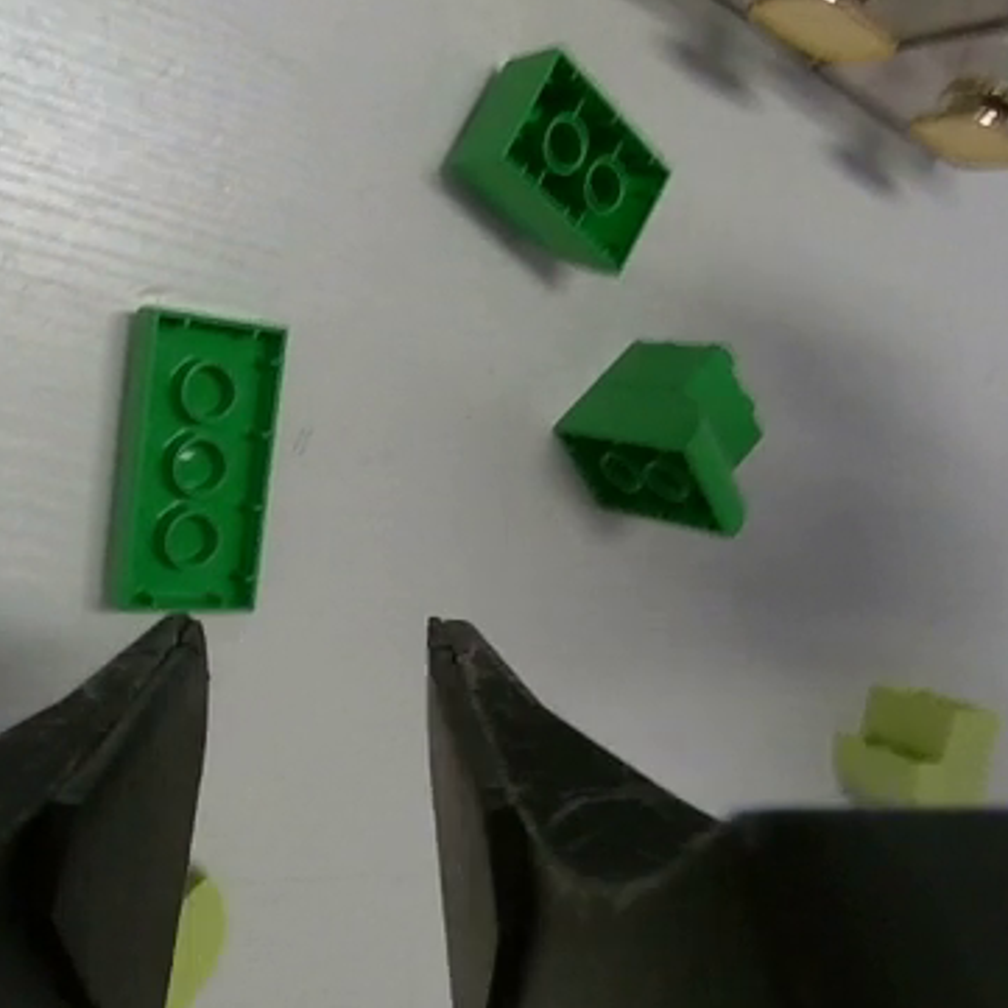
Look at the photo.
### How wide does the bright green lego @ 545,152 measure?
Options: 11 mm | 37 mm | 20 mm | 6 mm
37 mm

### What's the real length of the bright green lego @ 545,152, longest dimension?
Options: 52 mm | 18 mm | 30 mm
52 mm

### What's the depth to the bright green brick @ 202,375?
Options: 237 mm | 117 mm | 58 mm | 477 mm
237 mm

### Say how far the bright green brick @ 202,375 is from the bright green lego @ 545,152.
Options: 69 mm | 49 mm | 34 mm | 98 mm
98 mm

